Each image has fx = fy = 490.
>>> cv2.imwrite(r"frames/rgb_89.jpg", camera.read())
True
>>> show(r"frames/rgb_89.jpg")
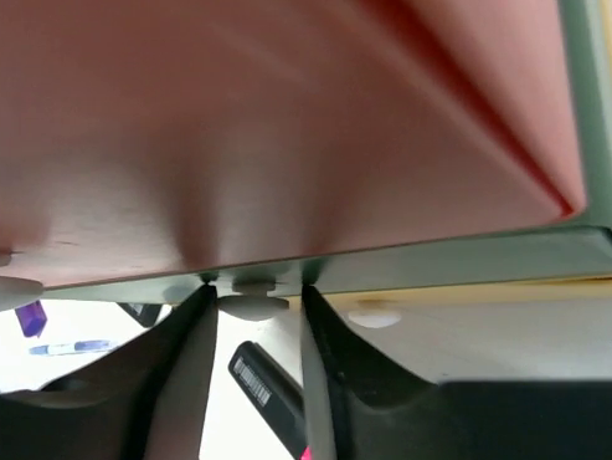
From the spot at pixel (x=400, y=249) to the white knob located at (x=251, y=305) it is 6.1 cm.
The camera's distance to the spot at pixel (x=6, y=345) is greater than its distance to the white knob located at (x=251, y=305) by 36.1 cm.
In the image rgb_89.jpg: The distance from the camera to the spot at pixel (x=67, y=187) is 6.1 cm.
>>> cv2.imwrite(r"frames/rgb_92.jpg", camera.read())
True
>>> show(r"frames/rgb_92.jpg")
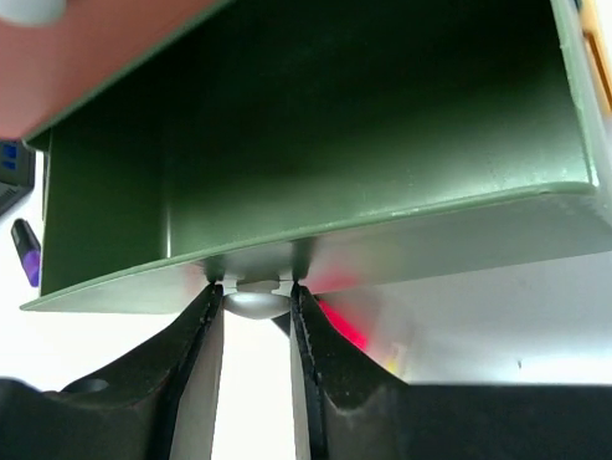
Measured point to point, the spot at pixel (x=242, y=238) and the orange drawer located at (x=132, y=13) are 9.6 cm apart.
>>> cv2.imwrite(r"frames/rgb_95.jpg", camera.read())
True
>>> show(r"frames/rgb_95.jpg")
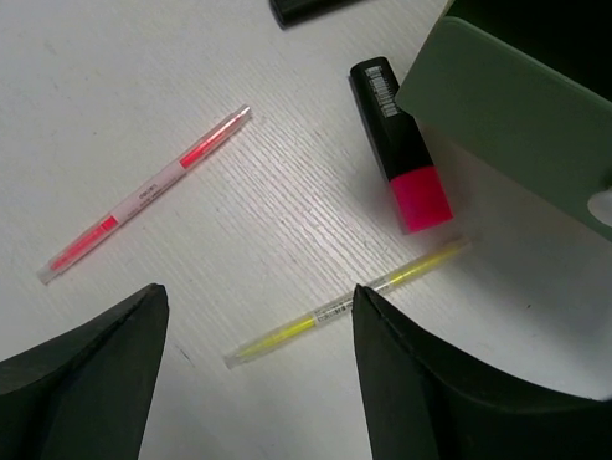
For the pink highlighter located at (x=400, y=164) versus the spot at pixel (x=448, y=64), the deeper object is the pink highlighter located at (x=400, y=164).
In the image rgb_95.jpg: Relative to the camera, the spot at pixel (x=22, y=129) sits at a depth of 28.1 cm.
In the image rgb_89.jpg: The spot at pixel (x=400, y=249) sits 9.2 cm from the camera.
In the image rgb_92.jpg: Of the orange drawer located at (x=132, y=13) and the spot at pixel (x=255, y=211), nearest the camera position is the orange drawer located at (x=132, y=13).
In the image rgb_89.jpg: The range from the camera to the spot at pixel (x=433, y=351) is 22.2 cm.
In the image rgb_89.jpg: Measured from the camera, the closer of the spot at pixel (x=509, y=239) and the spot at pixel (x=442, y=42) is the spot at pixel (x=442, y=42).
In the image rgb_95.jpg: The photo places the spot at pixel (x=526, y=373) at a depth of 28.0 cm.
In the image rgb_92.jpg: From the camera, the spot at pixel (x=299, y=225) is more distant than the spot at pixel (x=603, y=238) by 7.3 cm.
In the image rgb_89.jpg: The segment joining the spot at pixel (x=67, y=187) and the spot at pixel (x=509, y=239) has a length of 6.9 cm.
